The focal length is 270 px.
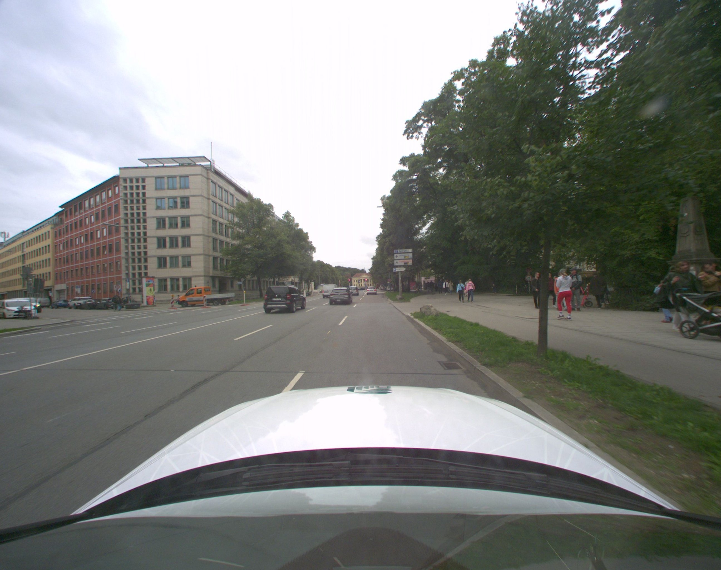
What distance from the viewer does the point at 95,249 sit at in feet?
155

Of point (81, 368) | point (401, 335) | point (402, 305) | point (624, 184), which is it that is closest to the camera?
point (624, 184)

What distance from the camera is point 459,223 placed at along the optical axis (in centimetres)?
569

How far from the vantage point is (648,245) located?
10.8m

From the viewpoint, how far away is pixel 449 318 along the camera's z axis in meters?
11.0

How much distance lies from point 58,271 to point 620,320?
8850 cm

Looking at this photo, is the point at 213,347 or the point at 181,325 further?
the point at 181,325

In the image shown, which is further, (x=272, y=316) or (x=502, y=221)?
(x=272, y=316)

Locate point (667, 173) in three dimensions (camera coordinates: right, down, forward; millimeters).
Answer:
(3971, -1428, 3553)

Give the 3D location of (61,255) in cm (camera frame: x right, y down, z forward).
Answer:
(-6337, -586, 5632)

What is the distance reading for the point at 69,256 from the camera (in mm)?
53650

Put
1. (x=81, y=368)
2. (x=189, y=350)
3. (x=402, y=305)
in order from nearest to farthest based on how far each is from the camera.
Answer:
(x=81, y=368), (x=189, y=350), (x=402, y=305)

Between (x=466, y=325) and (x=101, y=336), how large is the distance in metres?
13.0

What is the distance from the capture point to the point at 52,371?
196 inches

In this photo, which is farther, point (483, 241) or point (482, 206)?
point (483, 241)

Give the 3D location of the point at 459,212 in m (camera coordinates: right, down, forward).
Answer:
(1.97, -1.47, 5.66)

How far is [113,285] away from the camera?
43499 mm

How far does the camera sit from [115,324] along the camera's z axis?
1443cm

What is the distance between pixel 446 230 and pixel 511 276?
26.0 ft

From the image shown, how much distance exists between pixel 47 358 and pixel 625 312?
18012 mm

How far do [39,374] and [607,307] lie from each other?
2015 cm

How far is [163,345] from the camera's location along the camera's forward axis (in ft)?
24.1

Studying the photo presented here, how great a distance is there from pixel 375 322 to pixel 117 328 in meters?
12.3
